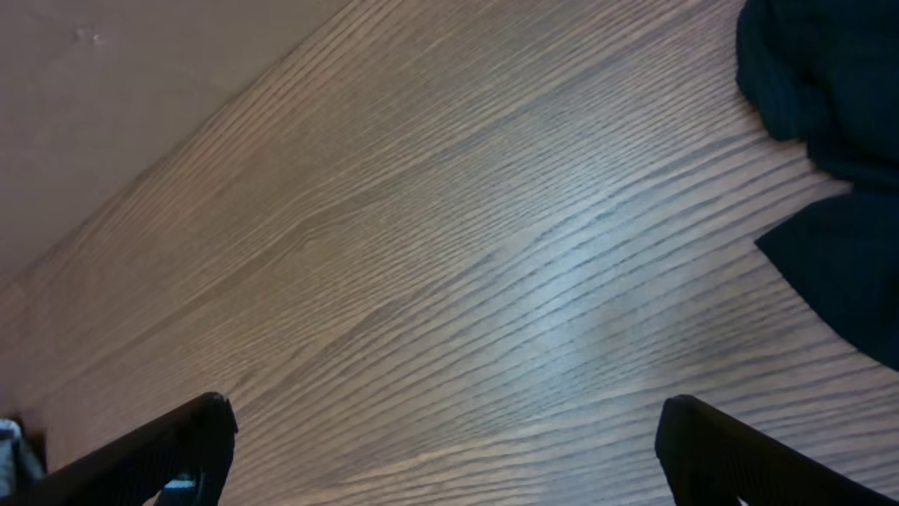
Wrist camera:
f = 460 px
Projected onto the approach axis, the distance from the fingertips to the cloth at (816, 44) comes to 7.7 inches.
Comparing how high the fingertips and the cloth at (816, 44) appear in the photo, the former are lower.
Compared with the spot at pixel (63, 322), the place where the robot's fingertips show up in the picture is lower.
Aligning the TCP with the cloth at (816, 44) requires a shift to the right.
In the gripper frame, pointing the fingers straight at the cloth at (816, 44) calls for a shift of 7.8 inches to the right and 2.8 inches up.
